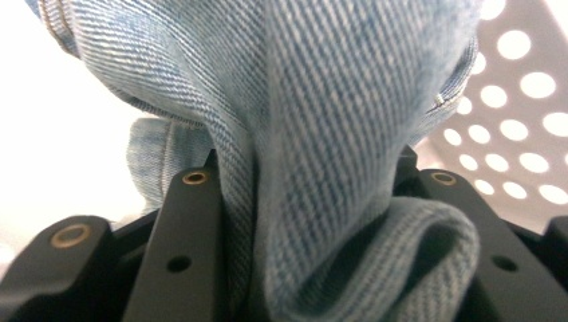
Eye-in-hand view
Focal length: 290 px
Estimate how far from the lens the surface at x=229, y=222 is. A rough figure will do. Answer: Approximately 75 millimetres
Please determine how far apart the jeans at x=315, y=134 and the surface at x=172, y=263 are. A rough figure will do. Answer: Approximately 39 millimetres
Of the two, the surface at x=15, y=113 and the jeans at x=315, y=134, which one is farther back? Answer: The surface at x=15, y=113
depth of the surface at x=62, y=134
A rough figure will do. Answer: Approximately 140 millimetres
Please report the distance between the lens and the surface at x=430, y=180. A rough figure will do. Answer: Approximately 81 millimetres
What's the distance from my viewpoint to the surface at x=66, y=146? A rough figure will do. Answer: Approximately 140 millimetres
How far is the surface at x=172, y=263 from where the picture was taken? A rough figure will do. Answer: Approximately 58 millimetres
